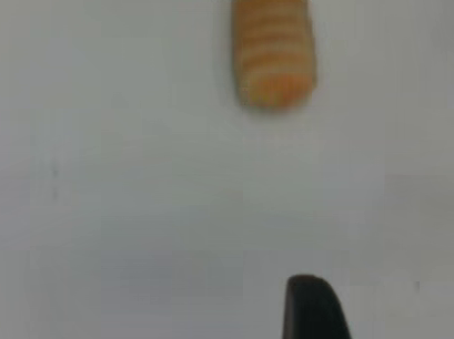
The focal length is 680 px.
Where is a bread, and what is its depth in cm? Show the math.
Location: (274, 44)
Edge pixels: (233, 32), (311, 32)
Apparent size = 311 - 233 = 78 px
True size: about 6.2 cm
Depth = focal length * true size / apparent size = 680 * 6.2 / 78 = 54.1 cm
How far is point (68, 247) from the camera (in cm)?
48.4
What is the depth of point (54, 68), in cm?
56.5
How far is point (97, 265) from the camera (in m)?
0.477
